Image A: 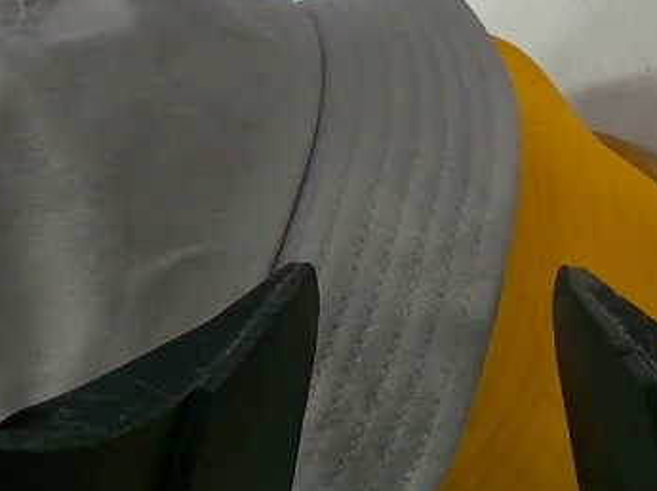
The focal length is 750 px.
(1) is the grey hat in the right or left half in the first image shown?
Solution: left
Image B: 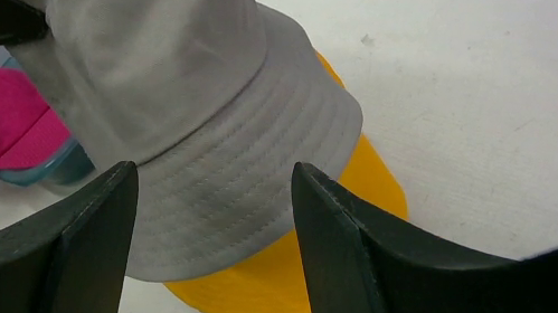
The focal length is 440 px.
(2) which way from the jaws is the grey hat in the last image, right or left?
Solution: left
